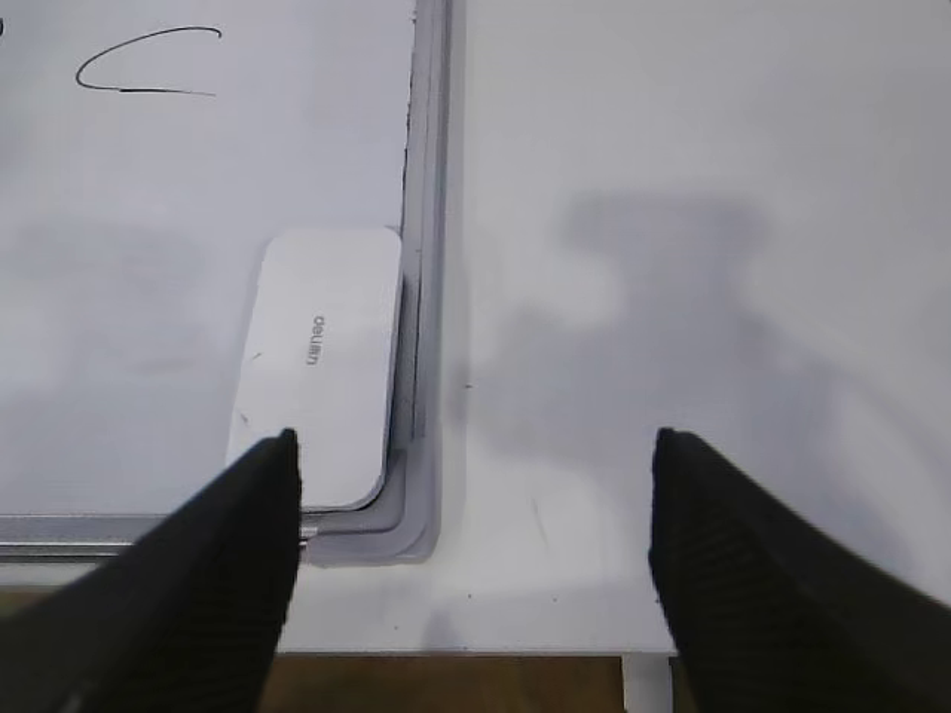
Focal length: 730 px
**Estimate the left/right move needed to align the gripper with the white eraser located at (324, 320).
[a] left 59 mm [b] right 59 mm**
[a]

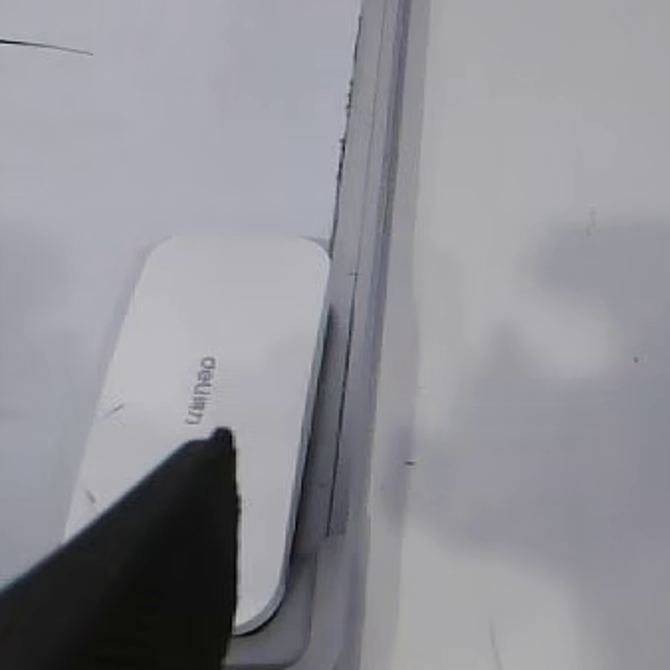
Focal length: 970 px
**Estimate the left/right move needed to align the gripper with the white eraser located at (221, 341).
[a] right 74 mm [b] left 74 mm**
[b]

